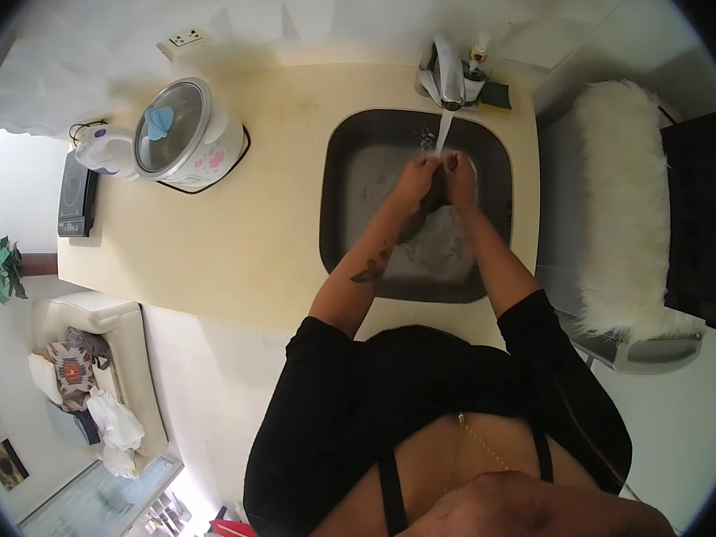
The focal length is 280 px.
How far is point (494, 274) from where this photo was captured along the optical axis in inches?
14.92

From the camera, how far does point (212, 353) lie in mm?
1415

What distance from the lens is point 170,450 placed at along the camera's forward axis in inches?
59.75

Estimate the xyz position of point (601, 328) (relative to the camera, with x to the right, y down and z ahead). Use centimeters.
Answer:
(38.4, 9.0, 29.5)

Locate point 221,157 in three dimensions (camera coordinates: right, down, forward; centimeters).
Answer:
(-25.1, -20.8, 43.6)

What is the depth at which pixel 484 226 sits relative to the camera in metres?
0.402

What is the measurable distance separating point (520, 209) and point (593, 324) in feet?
0.879

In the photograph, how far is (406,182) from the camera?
39.7 centimetres

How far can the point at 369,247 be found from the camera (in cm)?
37.1

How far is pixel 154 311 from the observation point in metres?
1.422

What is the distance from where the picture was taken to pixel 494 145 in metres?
0.579

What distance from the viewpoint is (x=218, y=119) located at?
0.362 meters

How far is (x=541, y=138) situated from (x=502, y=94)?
127 millimetres

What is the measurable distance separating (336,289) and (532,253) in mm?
404

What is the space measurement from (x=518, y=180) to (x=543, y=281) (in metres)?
0.209

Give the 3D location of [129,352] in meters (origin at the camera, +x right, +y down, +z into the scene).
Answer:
(-1.464, 0.533, 1.244)
